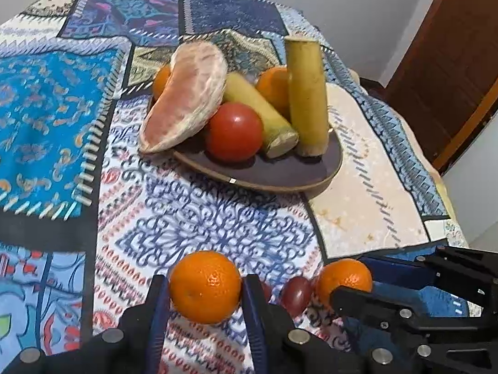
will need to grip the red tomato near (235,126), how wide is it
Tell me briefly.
Around 4.4 cm, I'd say.
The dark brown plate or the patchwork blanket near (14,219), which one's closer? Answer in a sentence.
The patchwork blanket is nearer.
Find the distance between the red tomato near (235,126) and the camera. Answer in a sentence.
It's about 20.7 cm away.
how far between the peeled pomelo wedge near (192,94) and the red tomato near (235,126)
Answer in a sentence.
I get 4.0 cm.
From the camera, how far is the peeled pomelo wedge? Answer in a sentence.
Its depth is about 19.5 cm.
